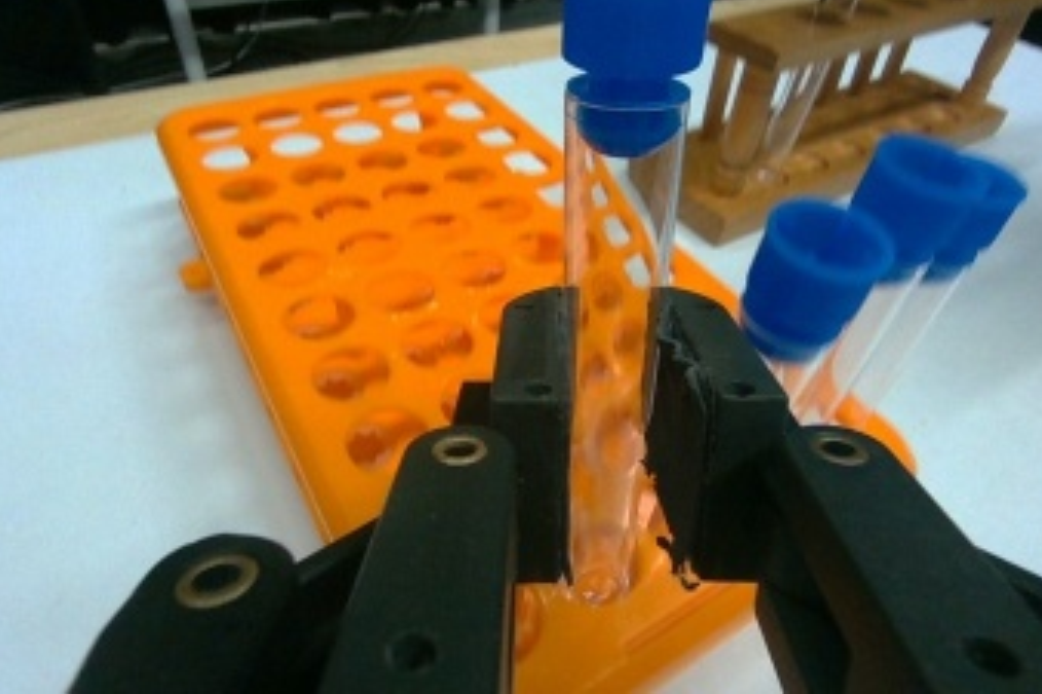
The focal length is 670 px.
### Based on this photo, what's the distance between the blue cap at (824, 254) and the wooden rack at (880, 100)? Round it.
~36 cm.

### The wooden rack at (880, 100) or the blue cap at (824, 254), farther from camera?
The wooden rack.

